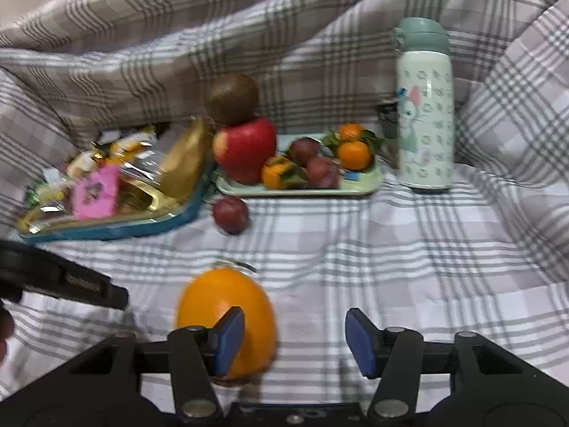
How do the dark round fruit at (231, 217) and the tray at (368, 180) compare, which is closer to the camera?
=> The dark round fruit is nearer the lens.
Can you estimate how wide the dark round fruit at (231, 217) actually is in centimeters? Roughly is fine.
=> I'd estimate 4 centimetres.
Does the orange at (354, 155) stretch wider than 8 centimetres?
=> no
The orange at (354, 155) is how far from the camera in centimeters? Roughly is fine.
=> Its depth is about 37 centimetres.
